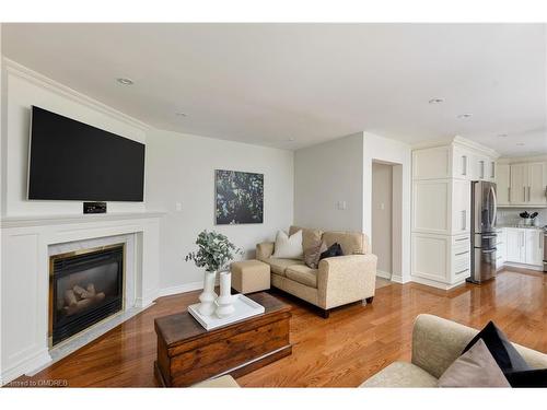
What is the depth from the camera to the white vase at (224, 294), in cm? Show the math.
Opposite edges: (227, 270), (224, 317)
Actual span across the view ≈ 35.9 cm
Apparent span = √((227 − 224)² + (317 − 270)²) = 47 px
Focal length ≈ 260 px
Depth = focal length × actual span ÷ apparent span = 260 × 35.9 ÷ 47 = 198.6 cm
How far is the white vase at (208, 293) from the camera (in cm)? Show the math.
Opposite edges: (212, 271), (204, 315)
Actual span across the view ≈ 34.9 cm
Apparent span = √((212 − 204)² + (315 − 271)²) = 45 px
Depth = focal length × actual span ÷ apparent span = 260 × 34.9 ÷ 45 = 201.6 cm
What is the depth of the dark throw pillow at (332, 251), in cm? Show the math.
Opposite edges: (319, 257), (343, 251)
Actual span across the view ≈ 31.7 cm
Apparent span = √((343 − 319)² + (257 − 251)²) = 25 px
Depth = focal length × actual span ÷ apparent span = 260 × 31.7 ÷ 25 = 329.7 cm
